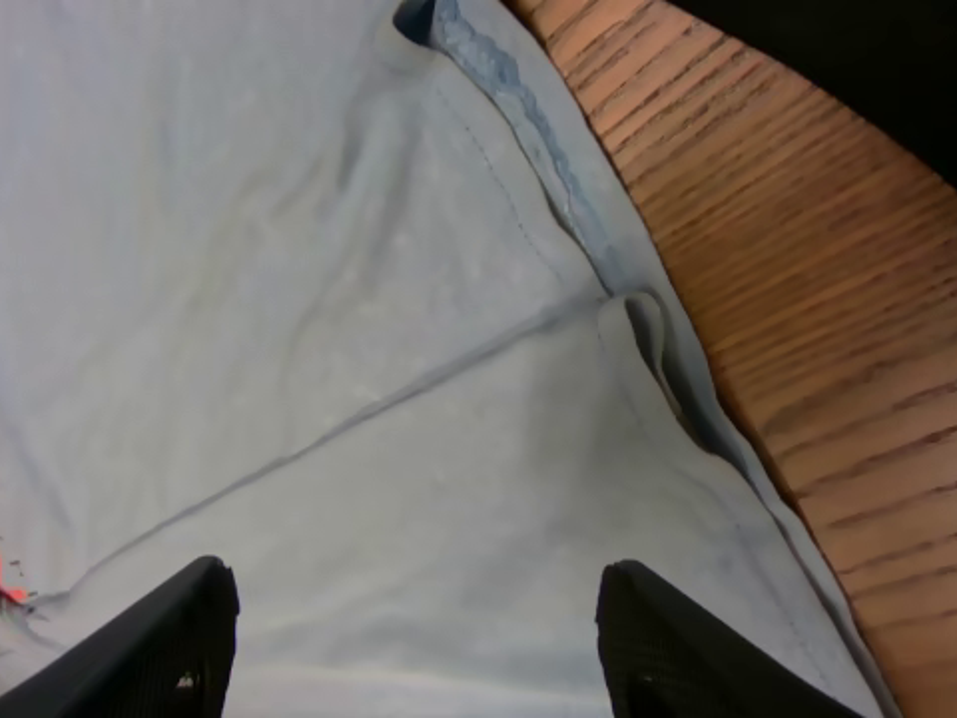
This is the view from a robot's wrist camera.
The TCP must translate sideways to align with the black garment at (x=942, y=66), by 9.4 cm right.
